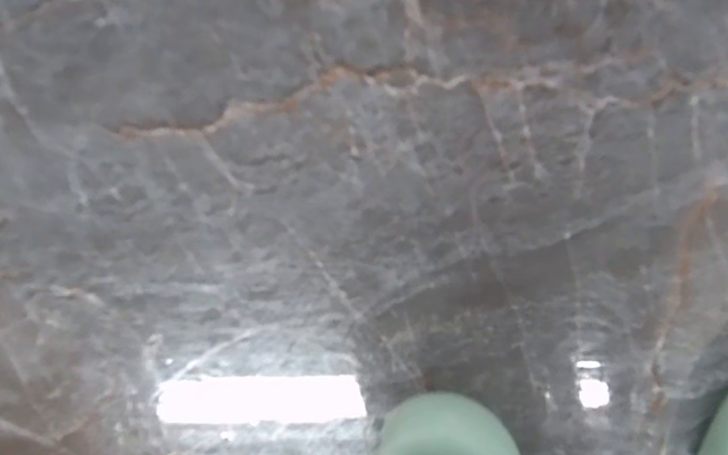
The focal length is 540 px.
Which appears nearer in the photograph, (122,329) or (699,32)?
(699,32)

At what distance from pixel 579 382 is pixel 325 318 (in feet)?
0.14

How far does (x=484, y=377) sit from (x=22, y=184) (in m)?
0.07

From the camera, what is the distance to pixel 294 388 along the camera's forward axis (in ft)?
0.30

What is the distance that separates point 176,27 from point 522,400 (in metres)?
0.07

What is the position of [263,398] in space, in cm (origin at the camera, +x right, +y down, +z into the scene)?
(-1.6, 2.7, 9.3)

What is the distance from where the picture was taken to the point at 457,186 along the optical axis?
7.6cm

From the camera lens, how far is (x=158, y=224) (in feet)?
0.28

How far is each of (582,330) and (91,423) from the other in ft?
0.27

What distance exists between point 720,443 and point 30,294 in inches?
4.37

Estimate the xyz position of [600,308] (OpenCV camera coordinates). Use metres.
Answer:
(0.037, 0.012, 0.079)

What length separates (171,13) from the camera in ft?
0.24

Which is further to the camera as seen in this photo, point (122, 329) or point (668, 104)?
point (122, 329)

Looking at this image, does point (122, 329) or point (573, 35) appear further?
point (122, 329)

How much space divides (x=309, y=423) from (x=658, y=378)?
59mm

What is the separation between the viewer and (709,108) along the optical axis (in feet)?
0.22

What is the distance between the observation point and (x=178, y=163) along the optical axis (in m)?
0.08

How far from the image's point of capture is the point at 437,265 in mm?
80

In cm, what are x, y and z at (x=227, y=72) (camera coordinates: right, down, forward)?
(-1.7, -1.8, 7.5)

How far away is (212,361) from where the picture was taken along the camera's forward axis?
0.300 feet

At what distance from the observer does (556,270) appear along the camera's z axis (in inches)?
3.07
